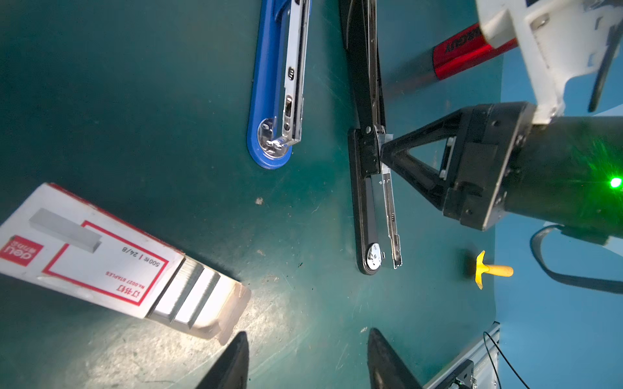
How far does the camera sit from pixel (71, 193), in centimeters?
11 cm

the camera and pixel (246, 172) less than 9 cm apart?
No

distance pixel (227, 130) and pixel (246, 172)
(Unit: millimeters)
31 mm

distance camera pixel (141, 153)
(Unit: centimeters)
13 cm

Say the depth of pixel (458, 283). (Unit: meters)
0.41 m

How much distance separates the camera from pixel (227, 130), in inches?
6 in

